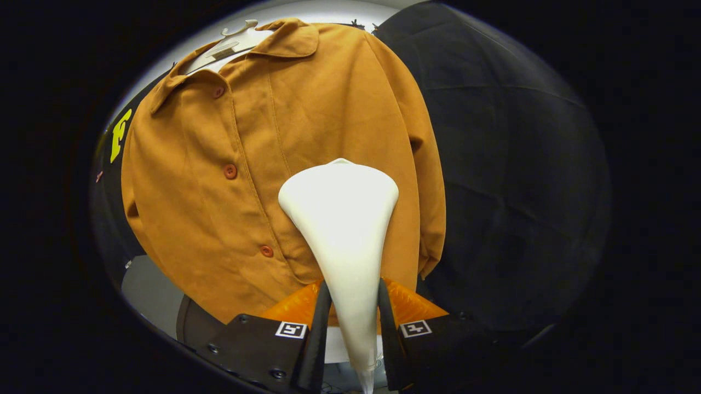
distance from the surface at (x=354, y=296) to the surface at (x=384, y=170)	138 mm
distance from the surface at (x=462, y=162) to the surface at (x=315, y=322)	620 mm
distance from the surface at (x=279, y=309) to the surface at (x=339, y=75)	239 mm
closest between the surface at (x=351, y=91) and the surface at (x=315, y=322)	The surface at (x=315, y=322)
greater camera distance (the surface at (x=462, y=162), the surface at (x=279, y=309))	The surface at (x=462, y=162)
